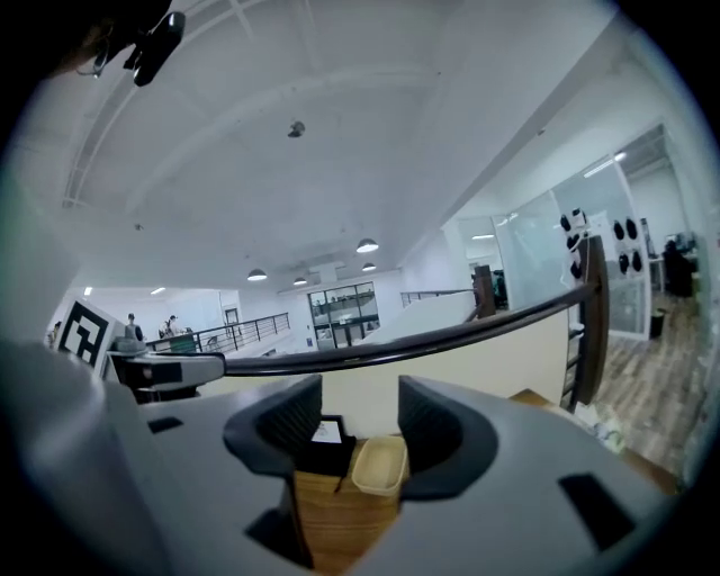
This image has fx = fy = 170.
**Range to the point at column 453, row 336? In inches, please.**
About 19.4 in.

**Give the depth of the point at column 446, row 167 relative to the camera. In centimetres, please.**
About 176.5 cm.

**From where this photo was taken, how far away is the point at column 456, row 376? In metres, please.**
About 0.447 m.

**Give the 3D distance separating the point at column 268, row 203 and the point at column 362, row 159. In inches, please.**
About 82.6 in.

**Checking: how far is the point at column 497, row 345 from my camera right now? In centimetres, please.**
About 44.5 cm.

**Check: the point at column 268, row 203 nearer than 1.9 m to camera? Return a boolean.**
False

